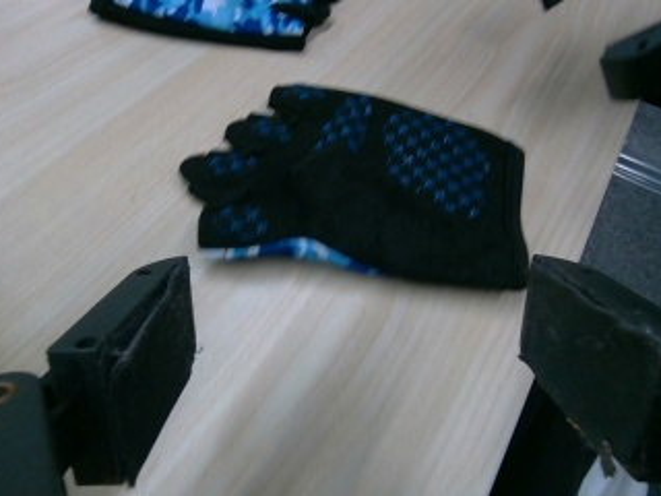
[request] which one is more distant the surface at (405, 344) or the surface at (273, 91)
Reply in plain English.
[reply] The surface at (273, 91), by depth.
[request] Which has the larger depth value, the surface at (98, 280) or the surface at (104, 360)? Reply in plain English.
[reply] Farther: the surface at (98, 280)
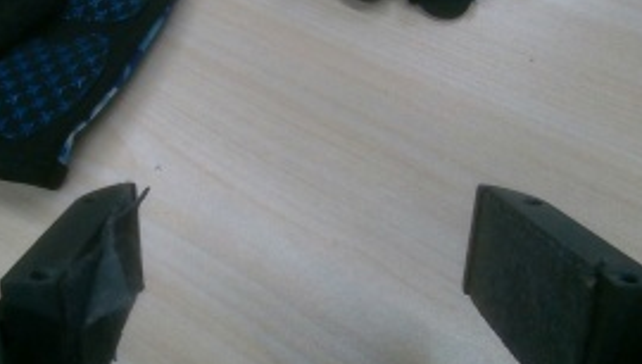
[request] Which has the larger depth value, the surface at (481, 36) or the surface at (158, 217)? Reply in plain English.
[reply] Farther: the surface at (481, 36)
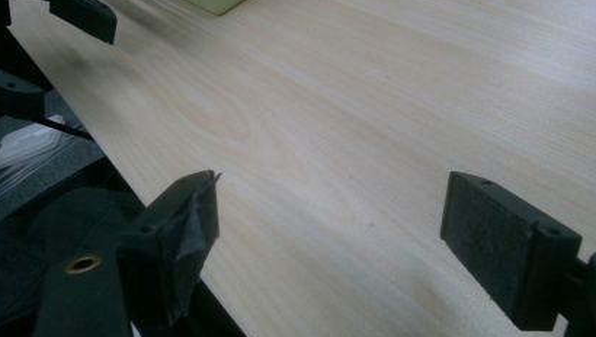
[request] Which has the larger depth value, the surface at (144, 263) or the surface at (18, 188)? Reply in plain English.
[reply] Farther: the surface at (18, 188)
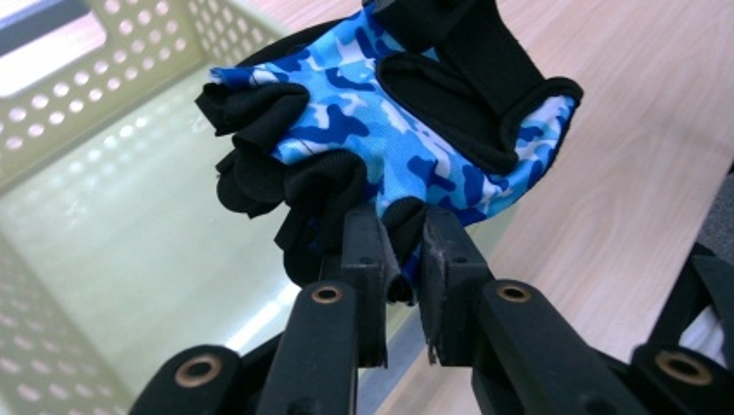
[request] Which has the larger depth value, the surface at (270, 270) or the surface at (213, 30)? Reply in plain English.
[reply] Farther: the surface at (213, 30)
